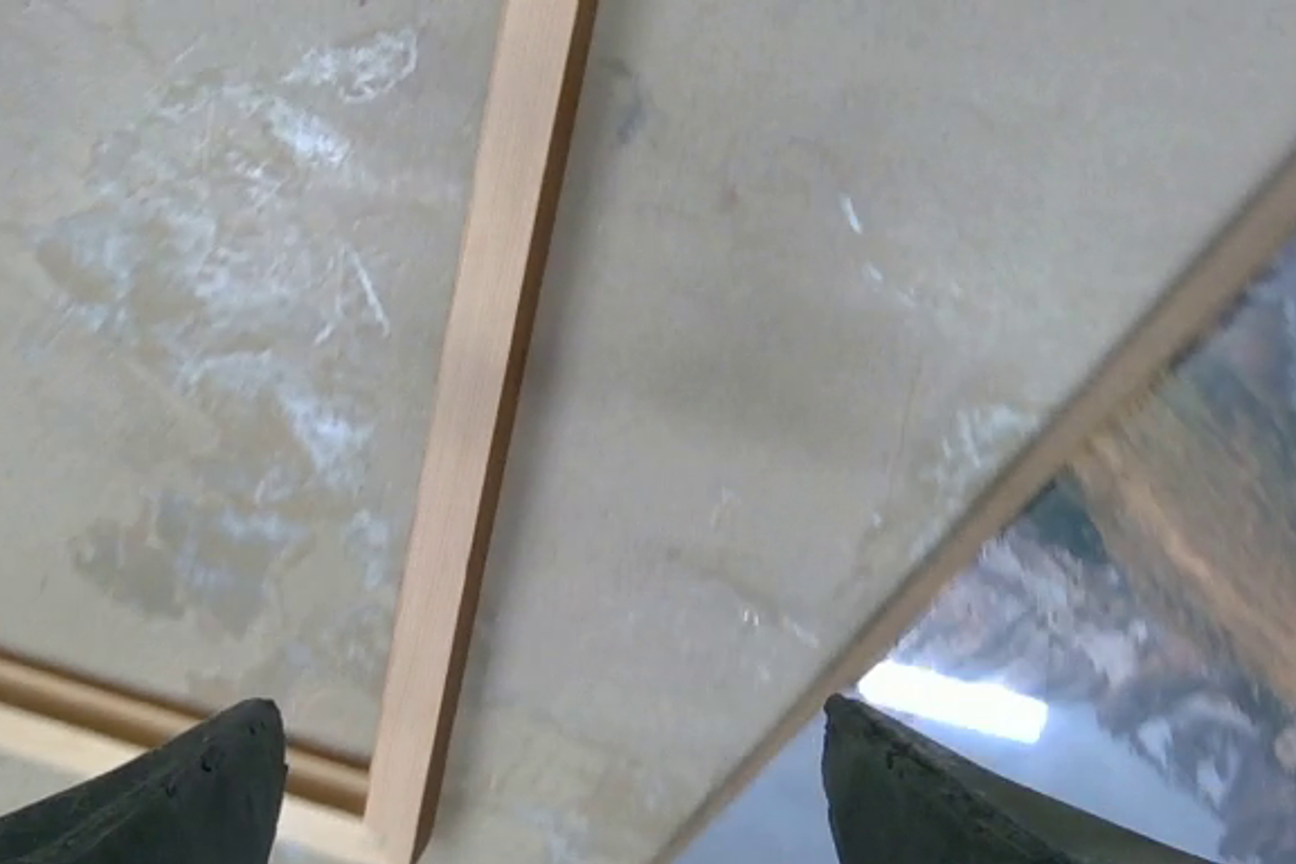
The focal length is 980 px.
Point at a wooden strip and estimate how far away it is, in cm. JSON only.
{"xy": [541, 50], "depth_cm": 19.9}
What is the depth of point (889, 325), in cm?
21.8
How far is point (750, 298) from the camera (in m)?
0.22
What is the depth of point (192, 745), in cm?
11.7
